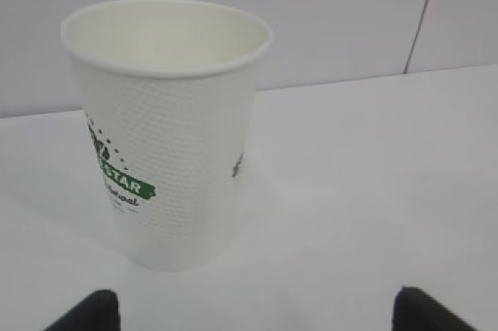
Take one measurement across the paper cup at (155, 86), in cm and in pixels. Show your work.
Actual size ≈ 12.2 cm
Edge pixels: (123, 241), (173, 0)
Size in pixels = √((173 - 123)² + (241 - 0)²) = 246 px
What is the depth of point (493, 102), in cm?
46.9
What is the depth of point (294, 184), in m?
0.324
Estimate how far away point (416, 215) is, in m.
0.308
